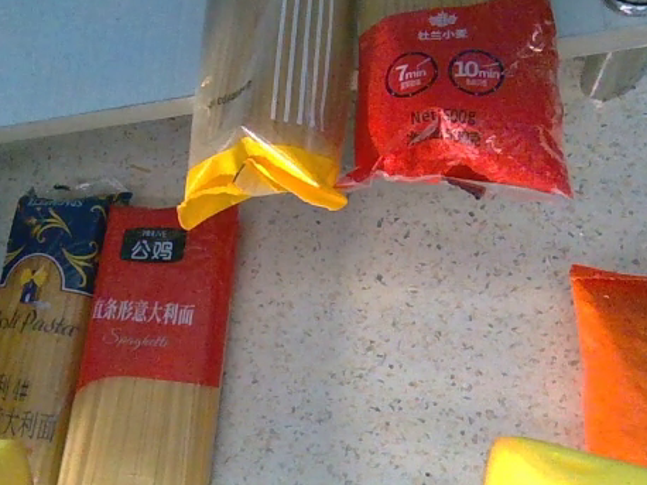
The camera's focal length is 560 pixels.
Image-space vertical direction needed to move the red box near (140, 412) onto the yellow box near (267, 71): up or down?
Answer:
up
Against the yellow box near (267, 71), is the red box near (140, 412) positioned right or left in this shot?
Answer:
left
